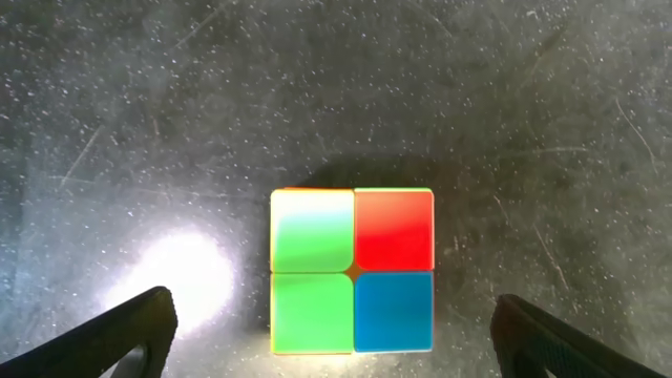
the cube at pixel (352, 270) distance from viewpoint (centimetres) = 10.2
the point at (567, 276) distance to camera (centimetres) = 15.8
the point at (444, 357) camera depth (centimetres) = 15.4
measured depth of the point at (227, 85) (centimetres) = 15.3
